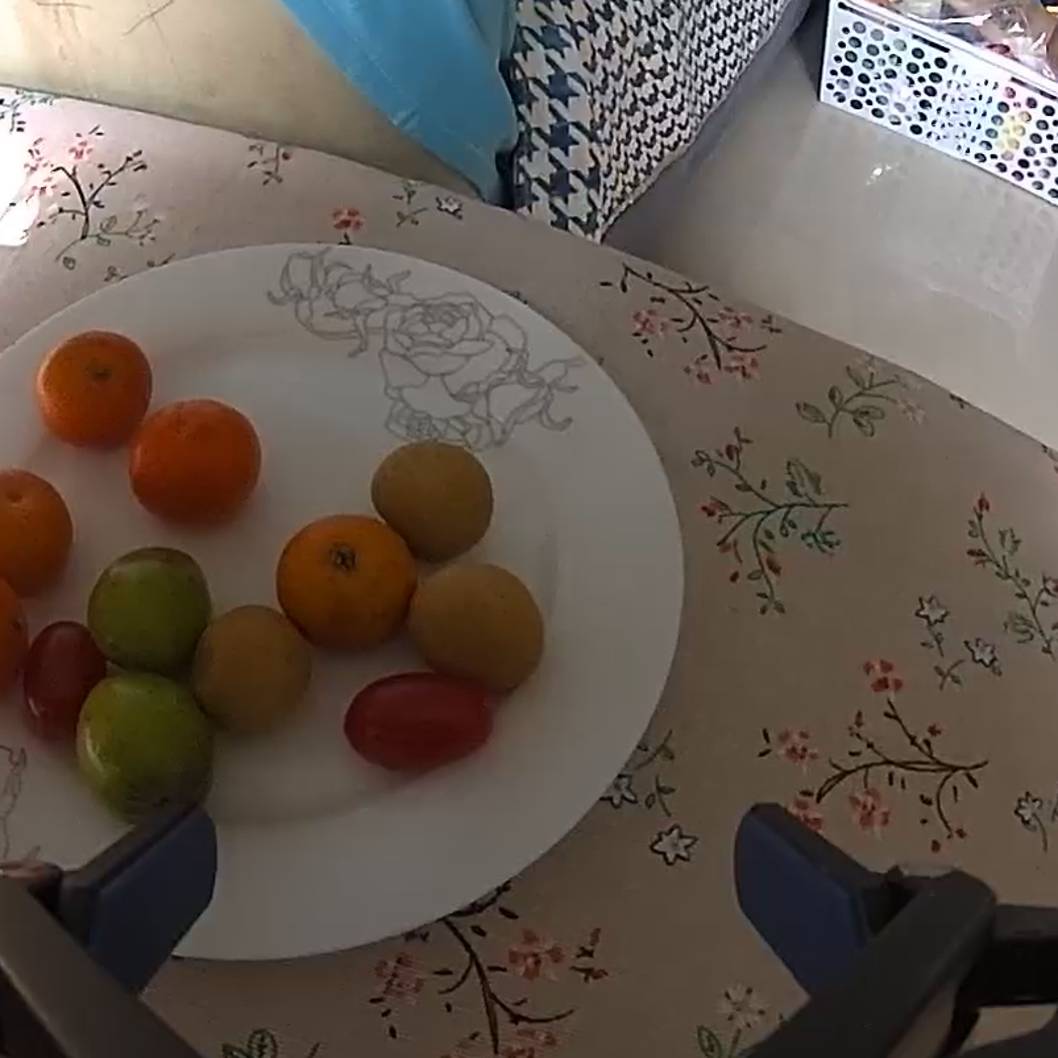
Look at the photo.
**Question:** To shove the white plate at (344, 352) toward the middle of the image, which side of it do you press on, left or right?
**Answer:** left

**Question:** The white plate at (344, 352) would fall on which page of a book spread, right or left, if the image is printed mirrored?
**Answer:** right

